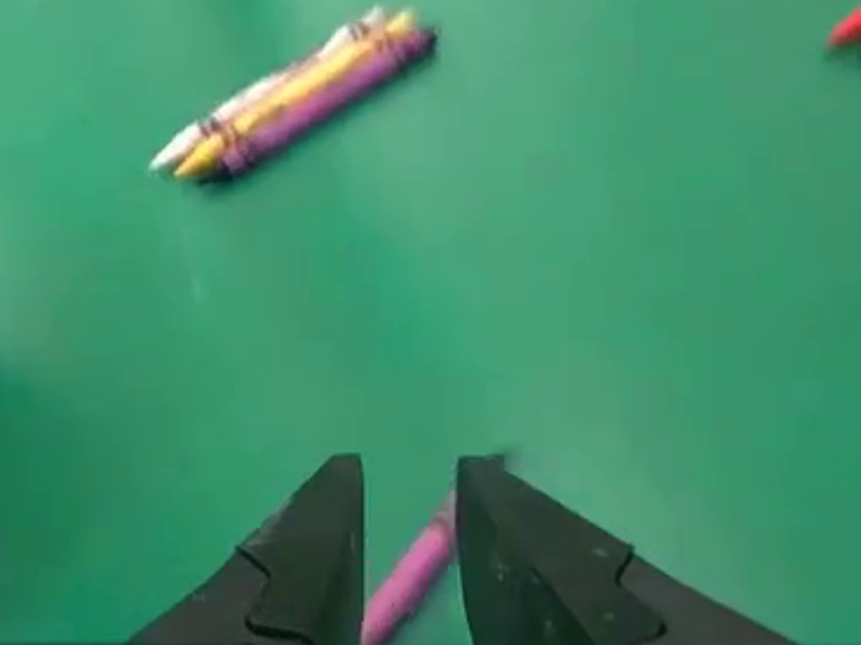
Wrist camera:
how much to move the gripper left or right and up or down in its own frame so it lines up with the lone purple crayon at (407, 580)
right: 0.5 cm / down: 5.3 cm
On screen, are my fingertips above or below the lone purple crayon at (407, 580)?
above
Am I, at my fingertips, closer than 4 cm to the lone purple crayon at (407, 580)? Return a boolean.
false
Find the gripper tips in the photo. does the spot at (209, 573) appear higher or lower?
lower
